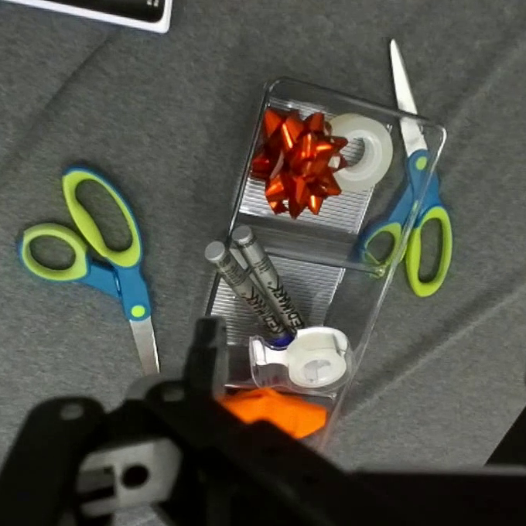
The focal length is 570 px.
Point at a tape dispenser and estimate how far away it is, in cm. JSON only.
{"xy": [316, 348], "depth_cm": 42.6}
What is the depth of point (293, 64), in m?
0.392
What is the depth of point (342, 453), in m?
0.560
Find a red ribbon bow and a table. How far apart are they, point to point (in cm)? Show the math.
Red ribbon bow: at (299, 162), depth ≈ 34.1 cm
Table: at (13, 117), depth ≈ 35.8 cm
Gap in the image plane ≈ 18.3 cm
Depth gap = 35.8 − 34.1 = 1.7 cm
Distance = √(gap in the image plane² + depth gap²) = √(18.3² + 1.7²) = 18.4 cm
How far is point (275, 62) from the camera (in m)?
0.388
